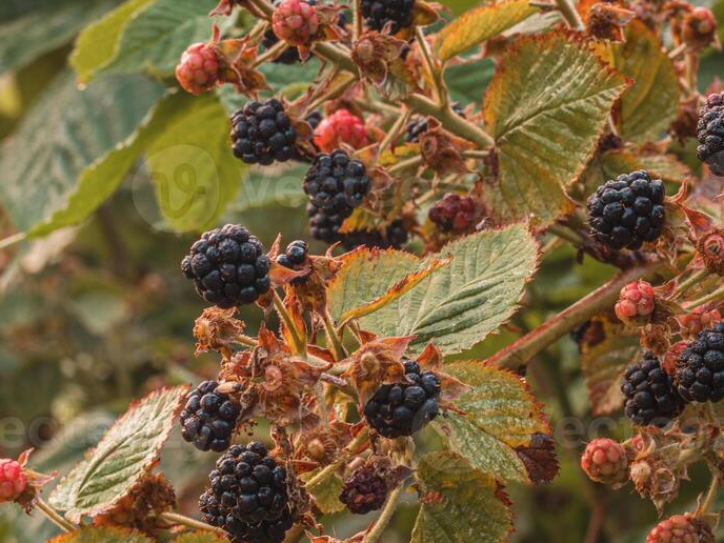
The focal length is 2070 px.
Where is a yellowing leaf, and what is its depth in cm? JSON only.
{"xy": [545, 119], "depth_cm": 41.9}
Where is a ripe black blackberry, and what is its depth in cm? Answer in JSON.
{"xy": [248, 497], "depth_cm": 38.2}
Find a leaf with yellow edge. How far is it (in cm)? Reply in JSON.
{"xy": [453, 537], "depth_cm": 39.8}
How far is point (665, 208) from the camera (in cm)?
39.7
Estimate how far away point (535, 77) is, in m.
0.425
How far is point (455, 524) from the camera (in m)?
0.398
